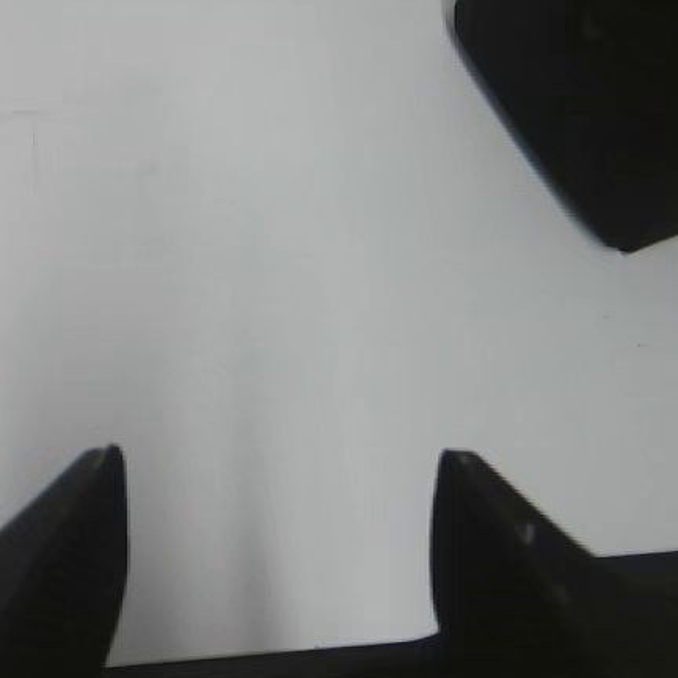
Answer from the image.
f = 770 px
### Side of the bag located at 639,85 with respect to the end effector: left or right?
For the bag located at 639,85, it's right.

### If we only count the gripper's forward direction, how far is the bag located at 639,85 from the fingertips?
Roughly 7.5 in ahead of the tips.

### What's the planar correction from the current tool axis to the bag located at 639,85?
Move the gripper 5.2 in right and 1.8 in up.

